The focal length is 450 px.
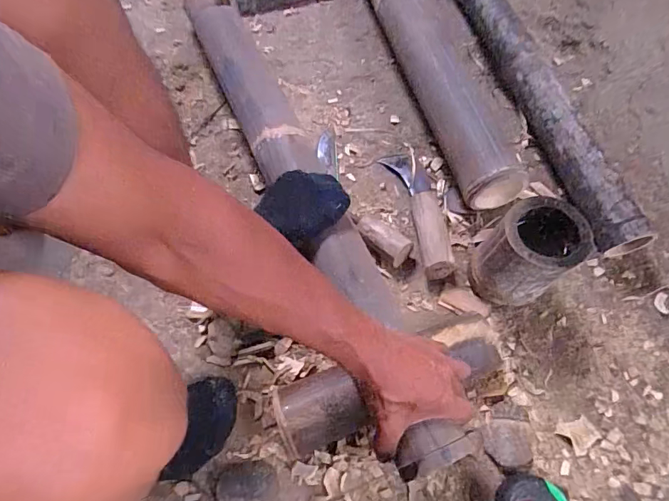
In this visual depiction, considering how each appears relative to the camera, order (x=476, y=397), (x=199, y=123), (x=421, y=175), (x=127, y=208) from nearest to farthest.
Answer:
(x=127, y=208) → (x=476, y=397) → (x=421, y=175) → (x=199, y=123)

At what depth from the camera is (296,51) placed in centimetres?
88.0

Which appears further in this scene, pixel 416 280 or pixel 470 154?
pixel 470 154

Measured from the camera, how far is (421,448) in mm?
444

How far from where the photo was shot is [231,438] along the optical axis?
1.839ft

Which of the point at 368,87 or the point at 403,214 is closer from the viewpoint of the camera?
the point at 403,214

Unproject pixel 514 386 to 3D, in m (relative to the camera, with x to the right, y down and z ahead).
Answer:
(0.228, 0.172, 0.575)

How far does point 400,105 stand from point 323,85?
144mm

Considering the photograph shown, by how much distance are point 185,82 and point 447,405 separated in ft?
2.447

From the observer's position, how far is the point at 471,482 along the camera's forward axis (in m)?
0.531

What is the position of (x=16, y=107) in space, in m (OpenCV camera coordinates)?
(-0.139, -0.063, 0.199)

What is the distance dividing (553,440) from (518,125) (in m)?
0.473

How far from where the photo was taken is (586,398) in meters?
0.568

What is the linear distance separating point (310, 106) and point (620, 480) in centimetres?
69.4

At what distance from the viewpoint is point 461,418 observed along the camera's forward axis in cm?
46.4

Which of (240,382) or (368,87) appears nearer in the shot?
(240,382)

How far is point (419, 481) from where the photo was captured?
0.532m

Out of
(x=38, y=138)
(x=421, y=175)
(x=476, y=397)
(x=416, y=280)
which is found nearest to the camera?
(x=38, y=138)

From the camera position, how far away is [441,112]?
783 mm

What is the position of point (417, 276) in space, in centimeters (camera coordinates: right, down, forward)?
(11.8, 3.7, 64.6)

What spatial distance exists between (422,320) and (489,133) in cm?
35.1

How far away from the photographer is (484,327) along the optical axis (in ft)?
1.856

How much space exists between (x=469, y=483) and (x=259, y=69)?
782 mm
